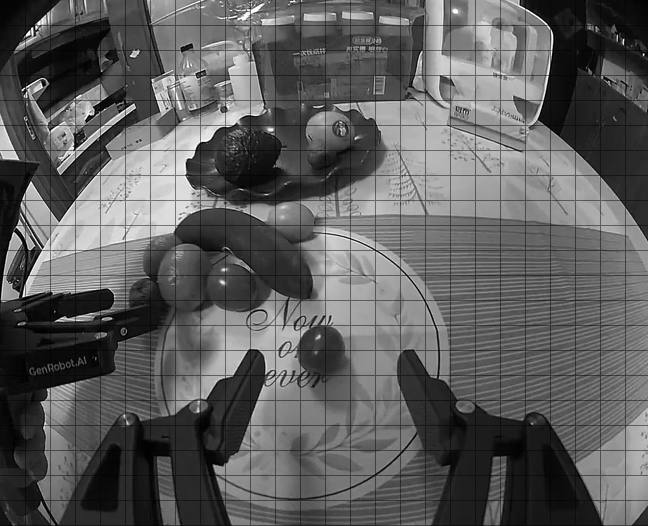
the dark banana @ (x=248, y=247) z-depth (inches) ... 6.9
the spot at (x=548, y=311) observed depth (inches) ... 5.9
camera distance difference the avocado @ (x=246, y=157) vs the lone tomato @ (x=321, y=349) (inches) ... 3.8
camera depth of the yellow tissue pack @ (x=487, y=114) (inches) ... 11.9
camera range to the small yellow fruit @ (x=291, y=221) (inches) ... 7.7
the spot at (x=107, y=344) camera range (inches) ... 3.6
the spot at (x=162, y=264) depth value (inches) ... 6.3
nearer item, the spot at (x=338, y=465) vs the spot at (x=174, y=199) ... spot at (x=338, y=465)
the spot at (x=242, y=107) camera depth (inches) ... 19.4
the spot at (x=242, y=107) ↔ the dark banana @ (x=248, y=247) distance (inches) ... 18.9
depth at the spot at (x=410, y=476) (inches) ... 4.0
